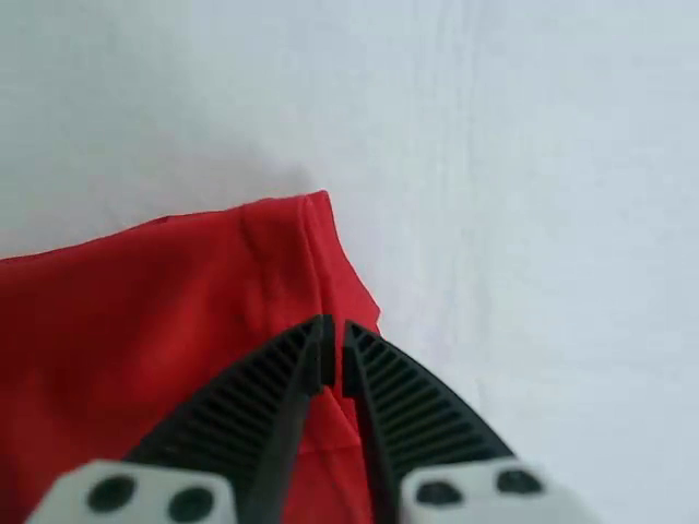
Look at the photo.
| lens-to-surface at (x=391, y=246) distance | 177mm |
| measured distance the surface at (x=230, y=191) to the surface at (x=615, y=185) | 134mm |
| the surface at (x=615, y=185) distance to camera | 172mm |
